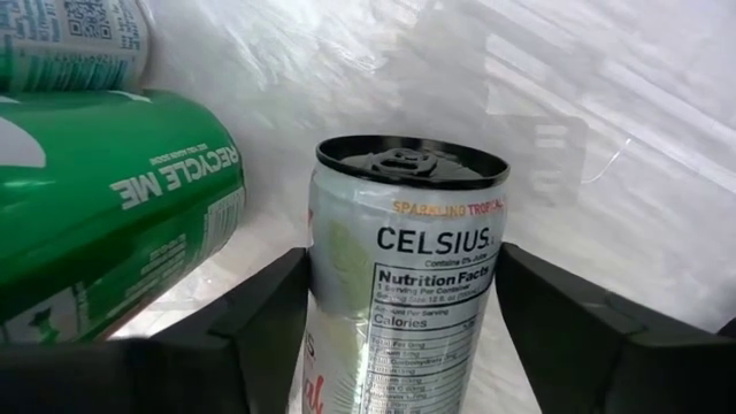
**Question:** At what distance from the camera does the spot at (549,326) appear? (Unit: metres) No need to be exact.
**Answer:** 0.08

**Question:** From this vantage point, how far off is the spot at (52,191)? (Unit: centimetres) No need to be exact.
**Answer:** 7

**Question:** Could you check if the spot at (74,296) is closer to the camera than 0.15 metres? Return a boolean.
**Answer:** true

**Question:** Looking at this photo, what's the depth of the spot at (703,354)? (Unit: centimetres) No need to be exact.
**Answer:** 5

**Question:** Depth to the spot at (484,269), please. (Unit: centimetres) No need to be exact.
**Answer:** 9

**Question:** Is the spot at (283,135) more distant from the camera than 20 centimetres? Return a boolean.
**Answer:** false

